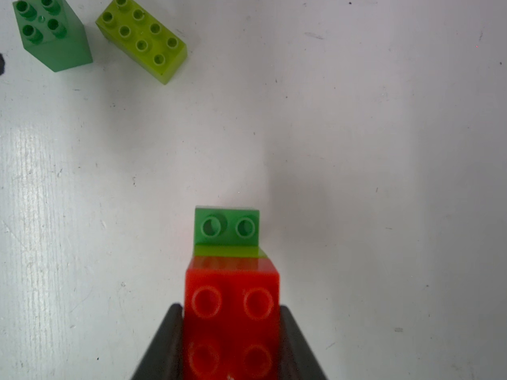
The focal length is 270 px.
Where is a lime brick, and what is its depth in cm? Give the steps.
Pixel: (131, 27)
Opposite edges: (128, 55), (157, 20)
Size in the image = √((157 − 128)² + (55 − 20)²) = 45 px
Physical size ≈ 3.3 cm
Depth = focal length × physical size / size in the image = 270 × 3.3 / 45 = 19.8 cm
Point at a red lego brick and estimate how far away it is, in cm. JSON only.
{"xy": [232, 287], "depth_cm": 8.9}
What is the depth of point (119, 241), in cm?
21.6
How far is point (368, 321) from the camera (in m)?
0.233
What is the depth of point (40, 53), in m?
0.189
